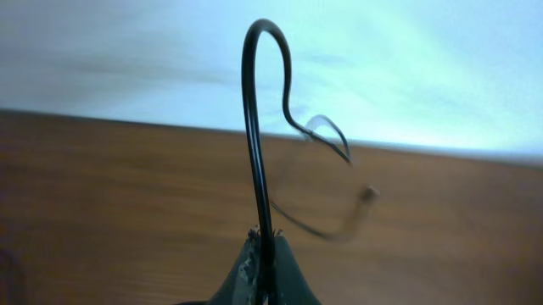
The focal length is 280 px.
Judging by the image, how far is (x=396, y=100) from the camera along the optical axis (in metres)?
0.311

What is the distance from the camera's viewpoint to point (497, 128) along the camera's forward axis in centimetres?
34.7

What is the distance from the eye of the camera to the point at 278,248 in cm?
8.1

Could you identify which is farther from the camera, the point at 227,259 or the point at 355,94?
the point at 227,259

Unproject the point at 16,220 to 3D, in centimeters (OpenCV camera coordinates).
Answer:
(-34.0, 9.0, 36.2)

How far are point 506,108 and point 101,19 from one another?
0.420m

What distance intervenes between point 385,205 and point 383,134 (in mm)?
101

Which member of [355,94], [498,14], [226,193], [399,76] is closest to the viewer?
[498,14]

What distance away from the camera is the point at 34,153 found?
0.396 m

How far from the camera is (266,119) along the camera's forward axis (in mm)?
378

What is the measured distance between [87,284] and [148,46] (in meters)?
0.297

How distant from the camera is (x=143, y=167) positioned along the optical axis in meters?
0.395

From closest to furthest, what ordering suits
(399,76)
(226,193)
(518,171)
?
(399,76), (226,193), (518,171)

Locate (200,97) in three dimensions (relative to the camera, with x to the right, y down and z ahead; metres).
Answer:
(-0.089, -0.068, 0.341)

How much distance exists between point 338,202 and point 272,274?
335 mm

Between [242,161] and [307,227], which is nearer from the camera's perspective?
[307,227]

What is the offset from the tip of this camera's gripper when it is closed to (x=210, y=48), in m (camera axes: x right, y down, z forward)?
(-0.057, -0.132, 0.163)

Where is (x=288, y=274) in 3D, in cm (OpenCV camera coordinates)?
(0.4, 2.9, 6.7)

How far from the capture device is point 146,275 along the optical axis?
344 millimetres

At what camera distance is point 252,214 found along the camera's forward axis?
376mm

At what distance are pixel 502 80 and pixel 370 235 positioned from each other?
231 mm

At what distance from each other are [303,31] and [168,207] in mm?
284

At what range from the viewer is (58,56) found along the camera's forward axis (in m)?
0.287

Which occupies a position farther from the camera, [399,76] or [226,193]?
[226,193]

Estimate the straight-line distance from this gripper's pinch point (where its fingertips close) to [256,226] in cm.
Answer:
28.2

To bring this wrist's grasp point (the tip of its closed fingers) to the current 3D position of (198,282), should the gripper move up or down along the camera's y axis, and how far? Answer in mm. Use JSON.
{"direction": "down", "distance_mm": 129}

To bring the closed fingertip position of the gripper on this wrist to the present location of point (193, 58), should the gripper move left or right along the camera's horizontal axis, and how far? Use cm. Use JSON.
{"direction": "left", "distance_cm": 7.7}
